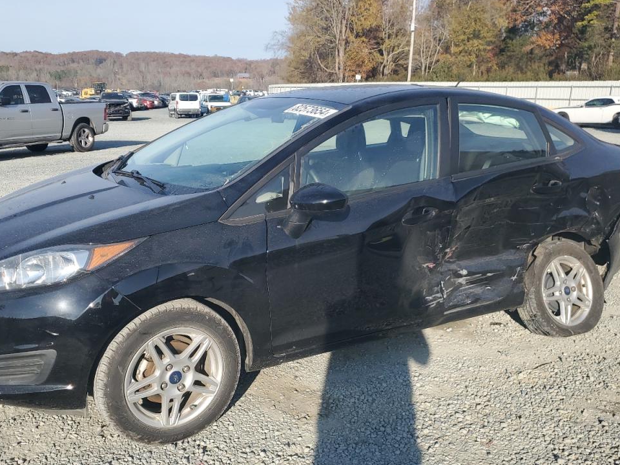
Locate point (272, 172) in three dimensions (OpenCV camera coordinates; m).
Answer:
(-0.20, -0.31, 3.10)

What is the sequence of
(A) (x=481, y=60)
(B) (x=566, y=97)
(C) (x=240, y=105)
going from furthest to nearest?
(A) (x=481, y=60) → (B) (x=566, y=97) → (C) (x=240, y=105)

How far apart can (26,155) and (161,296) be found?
15.0 meters

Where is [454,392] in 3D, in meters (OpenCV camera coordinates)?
(0.85, 0.95, 3.46)

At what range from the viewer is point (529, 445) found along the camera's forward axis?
2.97m

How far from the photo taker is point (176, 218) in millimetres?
2892

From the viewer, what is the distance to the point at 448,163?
3620 millimetres

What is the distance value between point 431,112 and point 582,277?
5.41 feet

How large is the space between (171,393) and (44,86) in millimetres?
14612

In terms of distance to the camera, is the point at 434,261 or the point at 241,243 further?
the point at 434,261

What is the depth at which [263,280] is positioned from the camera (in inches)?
117

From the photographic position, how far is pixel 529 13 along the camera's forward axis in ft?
168

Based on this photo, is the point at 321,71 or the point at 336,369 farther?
the point at 321,71

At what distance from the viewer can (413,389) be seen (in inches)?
137

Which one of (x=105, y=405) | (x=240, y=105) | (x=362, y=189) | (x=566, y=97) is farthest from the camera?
(x=566, y=97)

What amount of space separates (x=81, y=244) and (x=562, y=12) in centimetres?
5422

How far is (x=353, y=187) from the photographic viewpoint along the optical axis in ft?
10.9

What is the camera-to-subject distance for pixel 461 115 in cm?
379

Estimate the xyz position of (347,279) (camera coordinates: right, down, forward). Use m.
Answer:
(0.20, 0.26, 3.23)

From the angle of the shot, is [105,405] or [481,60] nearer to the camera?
[105,405]

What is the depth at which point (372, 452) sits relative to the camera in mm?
2884

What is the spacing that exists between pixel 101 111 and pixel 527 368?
15795 millimetres

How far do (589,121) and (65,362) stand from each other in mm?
25818
